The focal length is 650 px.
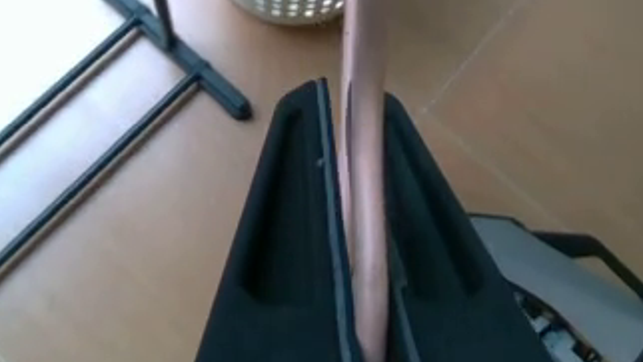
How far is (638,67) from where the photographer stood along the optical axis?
1.327 metres

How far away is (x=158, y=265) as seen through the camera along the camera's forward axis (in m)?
1.130

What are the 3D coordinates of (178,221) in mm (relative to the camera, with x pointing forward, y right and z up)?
(1151, -256, -69)

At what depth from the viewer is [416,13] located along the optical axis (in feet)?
4.283

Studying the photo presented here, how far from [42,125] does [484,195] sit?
823 millimetres

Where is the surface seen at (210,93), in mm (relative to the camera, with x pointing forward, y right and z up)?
(1200, -210, 165)

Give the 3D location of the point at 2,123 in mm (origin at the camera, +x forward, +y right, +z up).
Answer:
(1154, -585, 106)

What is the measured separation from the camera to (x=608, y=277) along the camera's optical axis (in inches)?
45.40

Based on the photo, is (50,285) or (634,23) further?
(634,23)

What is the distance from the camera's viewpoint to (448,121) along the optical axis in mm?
1256

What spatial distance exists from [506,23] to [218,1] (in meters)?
0.583

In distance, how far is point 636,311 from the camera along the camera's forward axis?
0.962 m

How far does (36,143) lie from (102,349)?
0.385 m

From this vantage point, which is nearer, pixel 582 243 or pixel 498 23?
pixel 582 243

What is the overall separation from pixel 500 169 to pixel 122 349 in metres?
0.749

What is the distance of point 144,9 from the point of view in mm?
1209

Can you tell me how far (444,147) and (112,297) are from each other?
657mm

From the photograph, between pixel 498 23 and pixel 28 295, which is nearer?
pixel 28 295

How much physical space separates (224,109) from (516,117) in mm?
562

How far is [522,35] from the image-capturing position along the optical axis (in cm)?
131.8

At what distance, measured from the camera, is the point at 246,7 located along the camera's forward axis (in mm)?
1223
